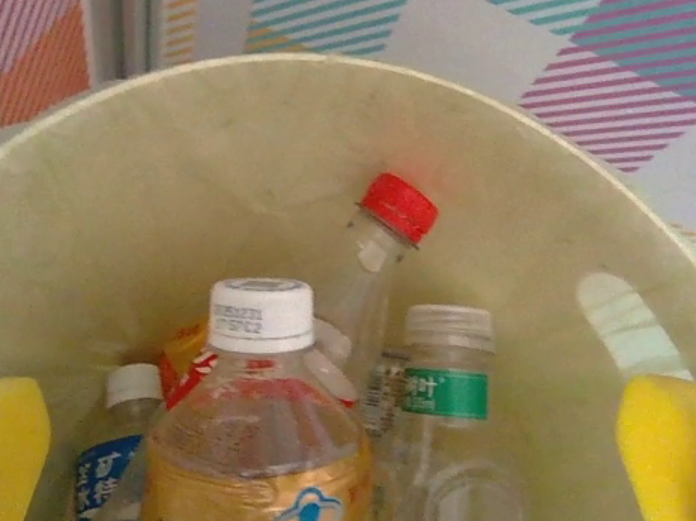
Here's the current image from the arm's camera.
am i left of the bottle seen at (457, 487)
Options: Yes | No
Yes
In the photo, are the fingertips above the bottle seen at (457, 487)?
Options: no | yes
yes
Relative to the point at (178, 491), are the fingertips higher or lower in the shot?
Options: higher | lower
higher
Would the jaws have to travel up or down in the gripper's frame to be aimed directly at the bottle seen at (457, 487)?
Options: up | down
down
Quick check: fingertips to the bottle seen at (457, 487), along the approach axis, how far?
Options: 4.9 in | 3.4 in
3.4 in
